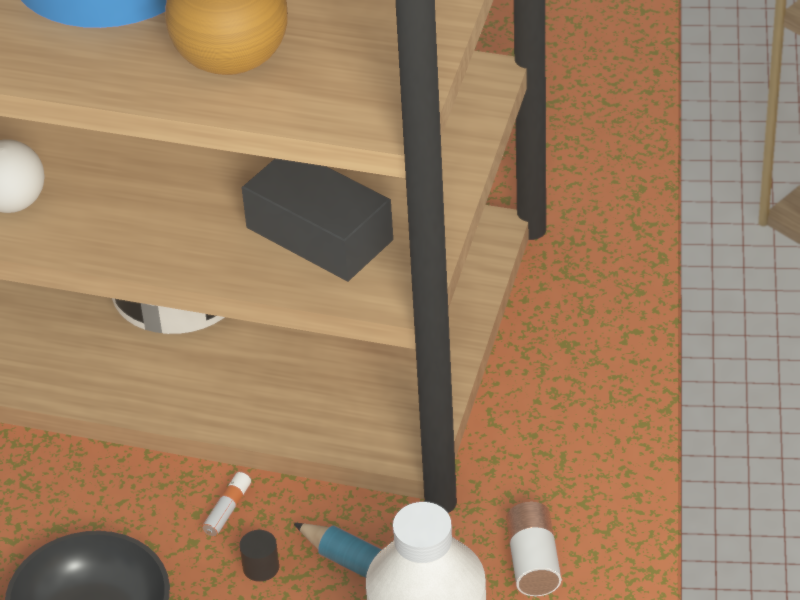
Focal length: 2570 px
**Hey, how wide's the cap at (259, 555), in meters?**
0.02 m

